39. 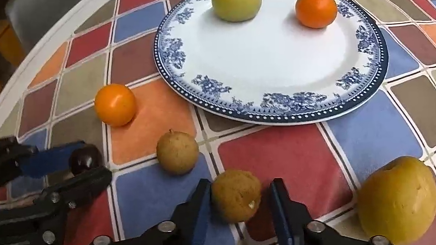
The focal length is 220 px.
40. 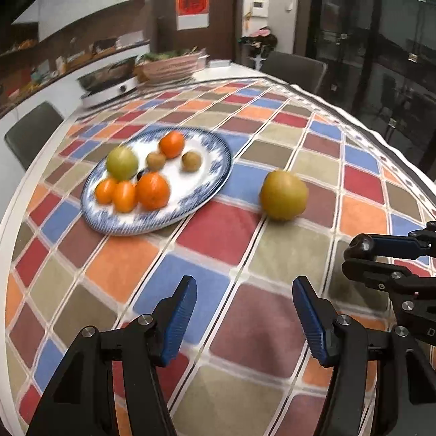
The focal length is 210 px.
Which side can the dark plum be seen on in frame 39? left
